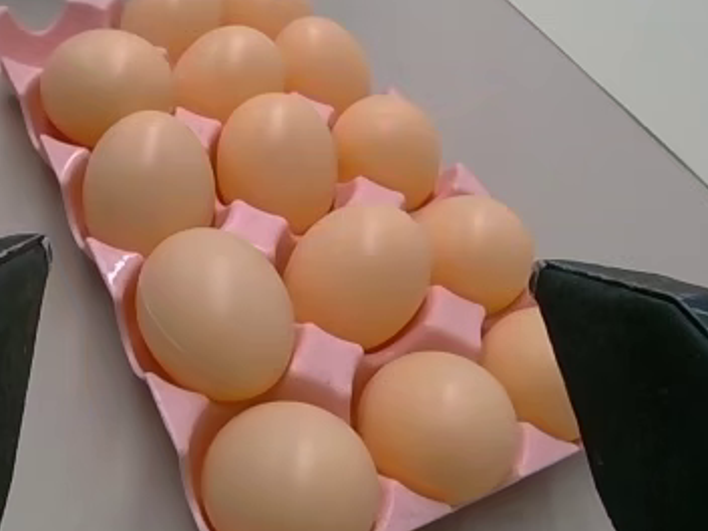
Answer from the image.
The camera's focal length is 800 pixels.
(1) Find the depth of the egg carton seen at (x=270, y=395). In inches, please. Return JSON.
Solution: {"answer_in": 8.1}
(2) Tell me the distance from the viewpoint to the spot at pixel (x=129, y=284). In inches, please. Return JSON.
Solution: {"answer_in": 8.3}
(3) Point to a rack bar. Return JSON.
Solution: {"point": null}
